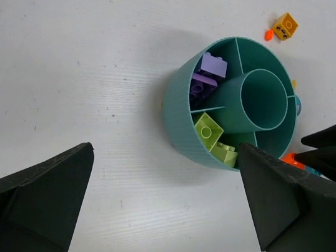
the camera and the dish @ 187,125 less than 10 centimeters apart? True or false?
False
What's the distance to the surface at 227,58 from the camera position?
27.4 centimeters
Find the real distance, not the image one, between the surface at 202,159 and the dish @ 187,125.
4.7 centimeters
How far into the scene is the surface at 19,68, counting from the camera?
26.3 centimeters
